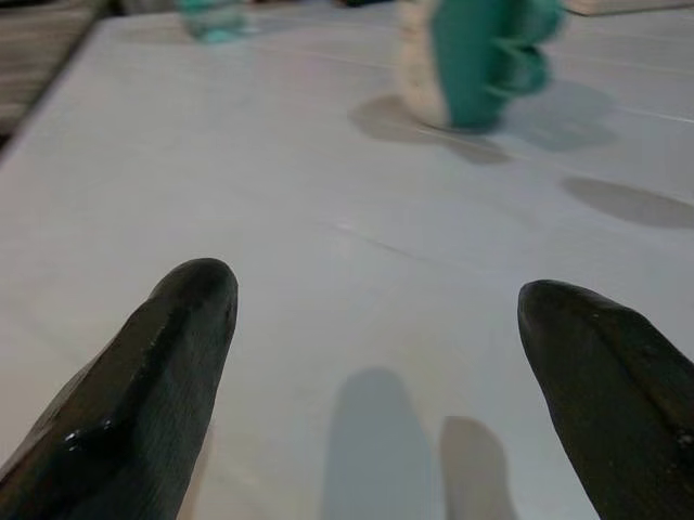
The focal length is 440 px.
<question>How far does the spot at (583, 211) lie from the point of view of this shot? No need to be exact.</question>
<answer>8 inches</answer>
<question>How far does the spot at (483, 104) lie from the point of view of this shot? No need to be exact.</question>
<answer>10 inches</answer>
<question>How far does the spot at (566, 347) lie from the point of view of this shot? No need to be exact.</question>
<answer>3 inches</answer>
